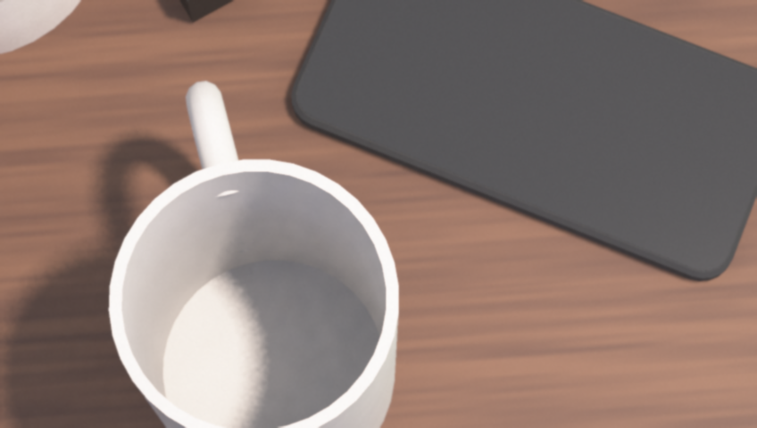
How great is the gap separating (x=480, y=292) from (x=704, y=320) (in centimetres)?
6.9

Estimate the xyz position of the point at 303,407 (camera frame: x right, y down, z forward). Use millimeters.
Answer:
(-23, 58, 602)

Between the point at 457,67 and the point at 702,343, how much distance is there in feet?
0.374

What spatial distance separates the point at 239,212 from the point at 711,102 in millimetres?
161

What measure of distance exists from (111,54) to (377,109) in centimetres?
8.7

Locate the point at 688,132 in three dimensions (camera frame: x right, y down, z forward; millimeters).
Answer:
(96, -25, 619)

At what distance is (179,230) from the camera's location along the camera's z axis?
54.0 centimetres

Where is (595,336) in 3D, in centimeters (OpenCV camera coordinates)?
(6.7, 3.8, 61.1)

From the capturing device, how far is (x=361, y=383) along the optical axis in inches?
19.66

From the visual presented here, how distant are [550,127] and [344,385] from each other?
0.102m

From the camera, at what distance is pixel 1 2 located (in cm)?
59.6

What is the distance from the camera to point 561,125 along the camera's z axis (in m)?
0.619

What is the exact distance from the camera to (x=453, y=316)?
24.12 inches

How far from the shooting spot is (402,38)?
626 millimetres

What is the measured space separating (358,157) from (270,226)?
0.063 m

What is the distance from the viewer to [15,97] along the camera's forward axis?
630 millimetres

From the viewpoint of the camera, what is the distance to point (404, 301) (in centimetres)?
61.4

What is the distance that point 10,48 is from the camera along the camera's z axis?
0.631 meters
